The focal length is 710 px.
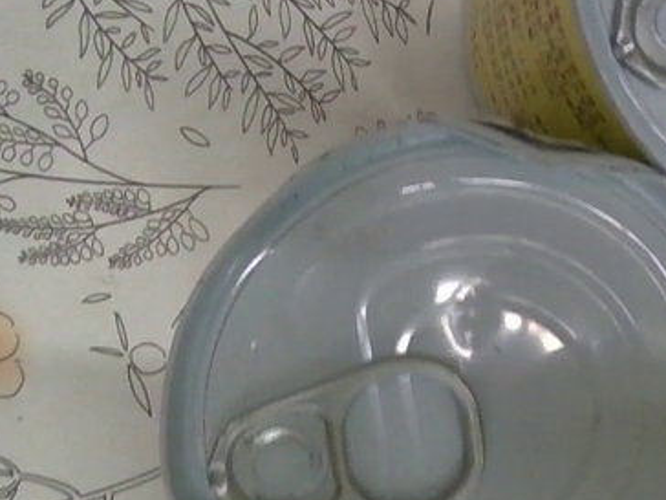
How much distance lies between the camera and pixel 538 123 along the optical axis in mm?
108

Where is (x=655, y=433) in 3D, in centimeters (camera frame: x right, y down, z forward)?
(4.0, 2.3, 8.3)

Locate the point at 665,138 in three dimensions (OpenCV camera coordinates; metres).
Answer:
(0.040, -0.014, 0.082)

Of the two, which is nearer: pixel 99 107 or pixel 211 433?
pixel 211 433

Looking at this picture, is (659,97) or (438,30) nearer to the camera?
(659,97)

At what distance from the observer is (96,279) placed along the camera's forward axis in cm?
14.4

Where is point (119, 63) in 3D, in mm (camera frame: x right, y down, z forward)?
(-39, -34, 140)

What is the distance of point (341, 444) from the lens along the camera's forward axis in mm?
83

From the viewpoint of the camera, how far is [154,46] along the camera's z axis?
0.140 m

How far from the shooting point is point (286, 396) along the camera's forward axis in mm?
83

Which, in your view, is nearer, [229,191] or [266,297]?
[266,297]

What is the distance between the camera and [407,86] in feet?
0.459

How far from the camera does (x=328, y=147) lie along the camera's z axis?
14.1 centimetres

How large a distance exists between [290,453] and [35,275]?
8.1cm

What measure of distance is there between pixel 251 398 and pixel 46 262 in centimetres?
7.6

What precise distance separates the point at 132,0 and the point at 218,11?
0.61 inches

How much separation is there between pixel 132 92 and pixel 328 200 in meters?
0.073

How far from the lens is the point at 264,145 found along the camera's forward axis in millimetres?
141

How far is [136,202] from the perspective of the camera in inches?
5.60

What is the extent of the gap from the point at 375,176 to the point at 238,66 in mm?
68

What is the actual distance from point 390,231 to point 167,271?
0.073 meters
